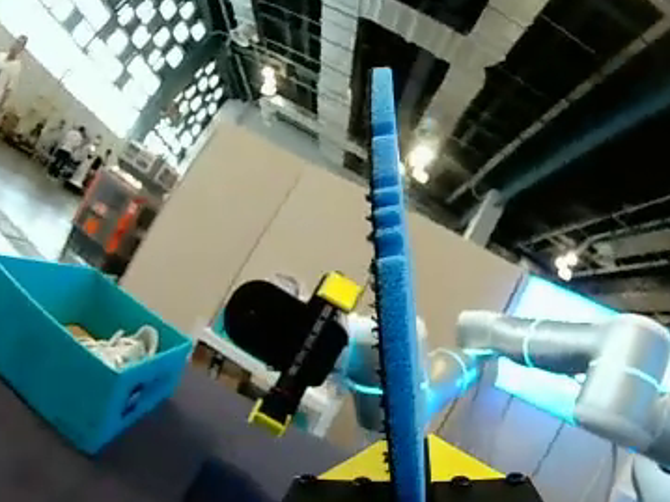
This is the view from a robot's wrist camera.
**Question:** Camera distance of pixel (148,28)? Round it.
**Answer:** 560 cm.

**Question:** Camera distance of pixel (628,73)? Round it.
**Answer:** 336 cm.

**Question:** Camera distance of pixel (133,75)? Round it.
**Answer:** 585 cm.

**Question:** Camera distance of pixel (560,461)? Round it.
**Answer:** 201 cm.

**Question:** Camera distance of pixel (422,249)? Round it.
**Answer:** 235 cm.

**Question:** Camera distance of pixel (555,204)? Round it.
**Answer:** 609 cm.

